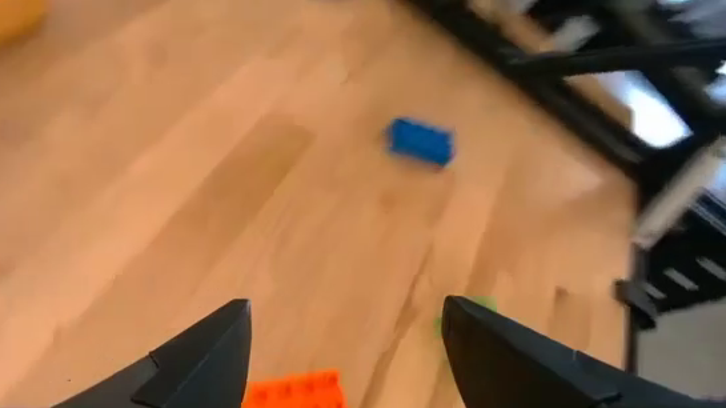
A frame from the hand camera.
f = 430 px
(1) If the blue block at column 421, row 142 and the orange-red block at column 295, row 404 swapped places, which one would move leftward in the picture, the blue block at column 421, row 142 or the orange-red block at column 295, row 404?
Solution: the blue block
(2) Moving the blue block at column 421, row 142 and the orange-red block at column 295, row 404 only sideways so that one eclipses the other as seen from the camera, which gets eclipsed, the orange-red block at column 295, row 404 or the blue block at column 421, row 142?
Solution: the blue block
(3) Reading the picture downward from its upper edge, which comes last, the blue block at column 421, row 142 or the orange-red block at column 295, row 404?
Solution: the orange-red block
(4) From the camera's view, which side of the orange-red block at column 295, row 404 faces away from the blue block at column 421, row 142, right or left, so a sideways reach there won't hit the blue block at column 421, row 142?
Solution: left
